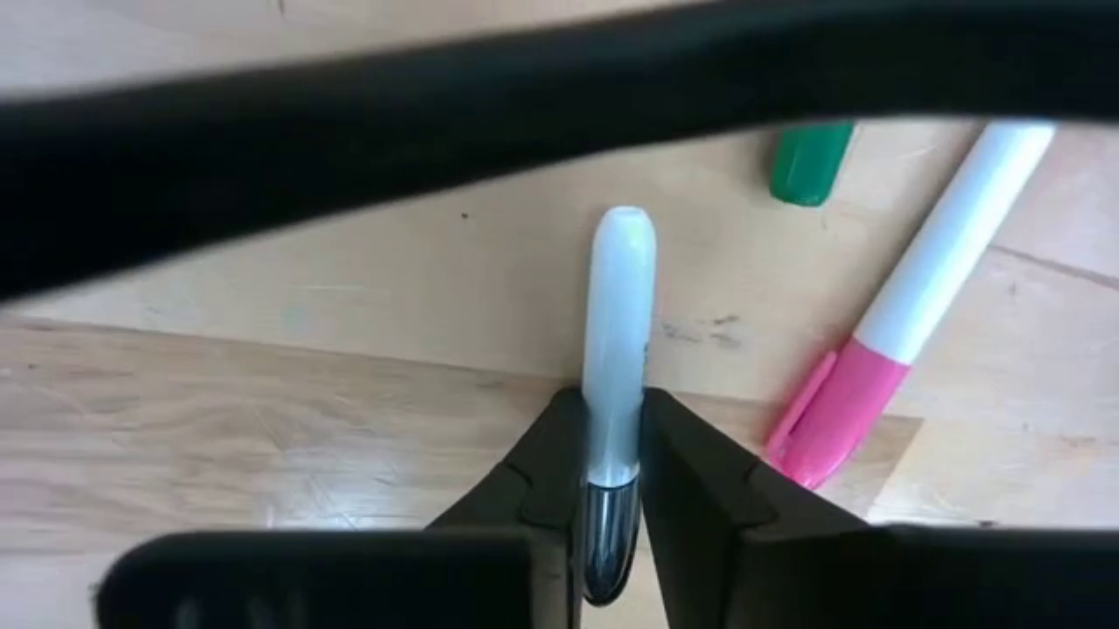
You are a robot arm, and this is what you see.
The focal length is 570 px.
Which of the pink-and-white marker and the green cap is at the greater distance from the camera?
The pink-and-white marker.

Give your best guess for how wide the green cap is.
Maybe 1 cm.

